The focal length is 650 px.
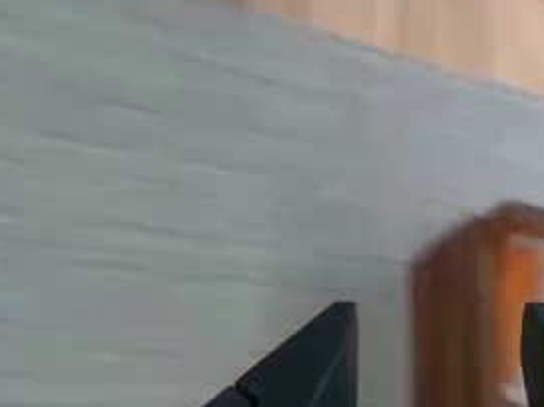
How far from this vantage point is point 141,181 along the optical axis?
0.851ft

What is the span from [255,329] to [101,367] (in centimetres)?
5.5

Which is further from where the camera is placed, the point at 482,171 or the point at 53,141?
the point at 482,171

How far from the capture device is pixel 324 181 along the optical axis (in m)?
0.29

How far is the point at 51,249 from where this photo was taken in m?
0.23

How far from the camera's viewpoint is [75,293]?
0.759ft

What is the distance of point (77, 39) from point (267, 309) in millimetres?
132

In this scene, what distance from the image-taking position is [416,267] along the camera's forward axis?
279mm

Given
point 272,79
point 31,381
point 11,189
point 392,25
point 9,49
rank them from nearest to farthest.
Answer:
point 31,381 < point 11,189 < point 9,49 < point 272,79 < point 392,25

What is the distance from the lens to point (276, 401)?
0.230ft

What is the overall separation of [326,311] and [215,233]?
0.16 metres

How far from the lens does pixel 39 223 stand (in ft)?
0.78

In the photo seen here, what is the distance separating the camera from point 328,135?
303 millimetres

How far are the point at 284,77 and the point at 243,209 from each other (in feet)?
0.25

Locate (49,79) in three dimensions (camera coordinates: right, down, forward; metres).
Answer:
(-0.082, -0.047, 0.265)

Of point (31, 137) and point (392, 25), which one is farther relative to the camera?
point (392, 25)

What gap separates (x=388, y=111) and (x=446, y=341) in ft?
0.42

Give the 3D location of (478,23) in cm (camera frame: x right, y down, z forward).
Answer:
(12.8, -11.2, 38.9)

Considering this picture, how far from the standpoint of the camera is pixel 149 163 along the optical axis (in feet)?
0.86

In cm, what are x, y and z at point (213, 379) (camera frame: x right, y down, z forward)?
(-1.9, 6.2, 23.3)

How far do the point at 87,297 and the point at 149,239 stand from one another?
30 mm

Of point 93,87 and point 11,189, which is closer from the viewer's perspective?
point 11,189

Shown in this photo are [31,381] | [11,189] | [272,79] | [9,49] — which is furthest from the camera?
[272,79]
